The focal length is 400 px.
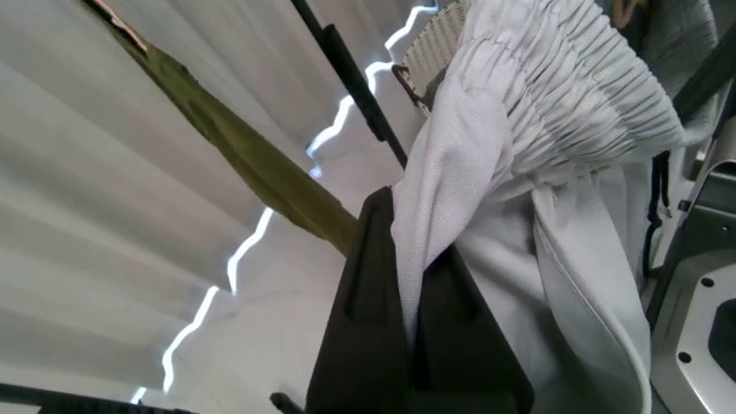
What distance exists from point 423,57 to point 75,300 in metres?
1.253

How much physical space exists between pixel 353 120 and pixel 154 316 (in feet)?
3.594

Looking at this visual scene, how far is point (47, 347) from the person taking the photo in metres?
1.120

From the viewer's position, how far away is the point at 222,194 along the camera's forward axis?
1443 mm

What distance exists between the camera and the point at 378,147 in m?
1.606

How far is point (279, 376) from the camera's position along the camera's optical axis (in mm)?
1245

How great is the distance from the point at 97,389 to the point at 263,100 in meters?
1.122

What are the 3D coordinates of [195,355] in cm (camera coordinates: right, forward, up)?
(-62.8, 142.0, -54.0)

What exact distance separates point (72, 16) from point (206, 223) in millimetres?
727

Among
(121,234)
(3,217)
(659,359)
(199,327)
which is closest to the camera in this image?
(659,359)

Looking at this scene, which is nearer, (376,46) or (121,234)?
(121,234)

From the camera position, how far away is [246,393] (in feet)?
4.147

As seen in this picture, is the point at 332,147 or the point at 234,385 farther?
the point at 332,147

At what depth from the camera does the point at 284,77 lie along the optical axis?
149.1cm

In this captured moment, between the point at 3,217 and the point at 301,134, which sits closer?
the point at 3,217

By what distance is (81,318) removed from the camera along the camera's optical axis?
1195 mm

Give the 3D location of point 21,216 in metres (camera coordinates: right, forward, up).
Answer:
(-0.895, 0.995, -0.025)

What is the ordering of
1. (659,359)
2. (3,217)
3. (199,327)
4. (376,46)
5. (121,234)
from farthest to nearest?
(376,46) > (199,327) > (121,234) > (3,217) > (659,359)

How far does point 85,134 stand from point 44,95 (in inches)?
5.02

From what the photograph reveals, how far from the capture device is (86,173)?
1081 mm

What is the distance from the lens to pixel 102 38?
1.006 meters

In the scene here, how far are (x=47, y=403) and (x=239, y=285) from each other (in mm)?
977

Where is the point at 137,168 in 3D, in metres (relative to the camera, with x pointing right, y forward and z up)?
(-0.698, 1.183, 0.118)
